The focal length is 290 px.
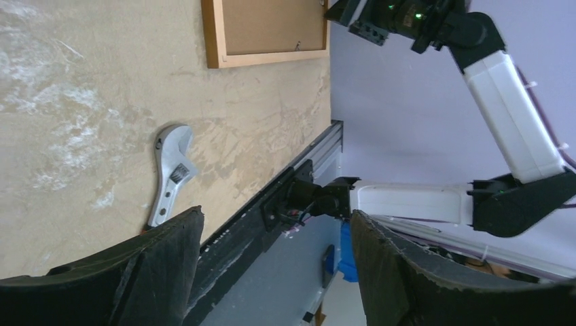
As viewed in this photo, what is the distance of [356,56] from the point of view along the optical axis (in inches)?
28.25

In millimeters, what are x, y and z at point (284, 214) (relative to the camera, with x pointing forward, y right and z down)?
(608, -17, 102)

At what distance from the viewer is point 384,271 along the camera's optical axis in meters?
0.093

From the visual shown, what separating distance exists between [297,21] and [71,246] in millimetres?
467

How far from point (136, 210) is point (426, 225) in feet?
2.427

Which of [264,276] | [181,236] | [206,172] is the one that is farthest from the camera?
[264,276]

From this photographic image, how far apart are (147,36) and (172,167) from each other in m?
0.141

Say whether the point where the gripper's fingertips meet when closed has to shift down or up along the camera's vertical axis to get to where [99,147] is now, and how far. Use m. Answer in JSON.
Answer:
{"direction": "up", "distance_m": 0.041}

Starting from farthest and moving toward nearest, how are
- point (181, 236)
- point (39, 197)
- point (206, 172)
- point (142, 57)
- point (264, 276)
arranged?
point (264, 276) > point (206, 172) > point (142, 57) > point (39, 197) > point (181, 236)

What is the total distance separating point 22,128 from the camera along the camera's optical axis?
0.733 ft

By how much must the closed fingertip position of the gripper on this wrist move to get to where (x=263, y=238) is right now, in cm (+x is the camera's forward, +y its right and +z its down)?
(42.8, -5.0, 12.0)

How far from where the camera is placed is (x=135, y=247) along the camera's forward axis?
3.52 inches

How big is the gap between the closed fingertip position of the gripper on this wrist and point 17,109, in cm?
22.3

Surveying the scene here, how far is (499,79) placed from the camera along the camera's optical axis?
1.263ft

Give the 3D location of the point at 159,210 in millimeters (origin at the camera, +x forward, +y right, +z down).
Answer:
(336, -154, 52)

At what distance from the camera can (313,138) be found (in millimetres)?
688

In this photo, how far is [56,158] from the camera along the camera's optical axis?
0.808 feet

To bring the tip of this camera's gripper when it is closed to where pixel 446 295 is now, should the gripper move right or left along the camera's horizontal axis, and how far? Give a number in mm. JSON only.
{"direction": "right", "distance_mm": 39}

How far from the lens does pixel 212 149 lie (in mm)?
406

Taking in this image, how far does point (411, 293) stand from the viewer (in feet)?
0.239

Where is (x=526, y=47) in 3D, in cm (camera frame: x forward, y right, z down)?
(55.3, 44.8, -22.6)

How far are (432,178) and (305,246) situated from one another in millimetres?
382

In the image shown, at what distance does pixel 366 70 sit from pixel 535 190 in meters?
0.454

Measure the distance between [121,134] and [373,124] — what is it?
2.067 feet

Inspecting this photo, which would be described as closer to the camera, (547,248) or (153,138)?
(153,138)

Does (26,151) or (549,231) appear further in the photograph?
(549,231)

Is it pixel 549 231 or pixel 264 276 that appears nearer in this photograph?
pixel 264 276
